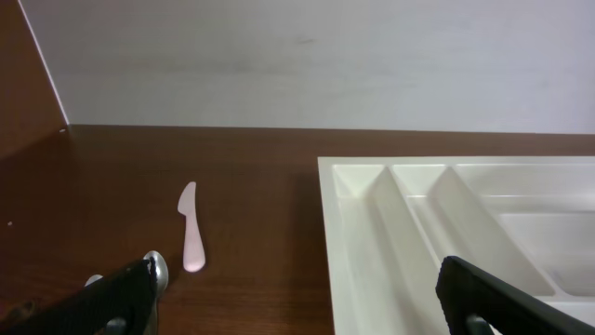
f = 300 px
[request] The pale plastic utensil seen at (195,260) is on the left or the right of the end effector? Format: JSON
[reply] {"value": "left"}
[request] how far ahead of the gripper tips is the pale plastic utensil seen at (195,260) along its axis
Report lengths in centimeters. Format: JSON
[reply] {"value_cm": 16.4}
